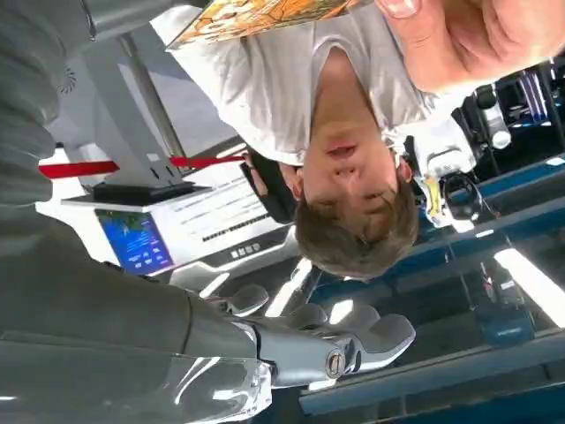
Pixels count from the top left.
Question: Find the distance between the point at column 81, row 73 and the camera. (in cm) Roughly is fine. Spell it out.
Answer: One hundred thirty-four centimetres.

Question: Compute the depth of the point at column 81, row 108 in camera coordinates. (in cm) Roughly is fine. Spell it out.
Answer: One hundred thirty-eight centimetres.

Question: Give the depth of the point at column 161, row 170 relative to the camera. (in cm) Roughly is fine. Spell it out.
Answer: One hundred forty-four centimetres.

Question: The point at column 108, row 127 is how far from the camera in cm? Roughly is fine. Spell it out.
Answer: One hundred thirty-six centimetres.

Question: How far from the camera would you say the point at column 101, row 56 is in cm? Roughly is fine. Spell it out.
Answer: One hundred forty-two centimetres.

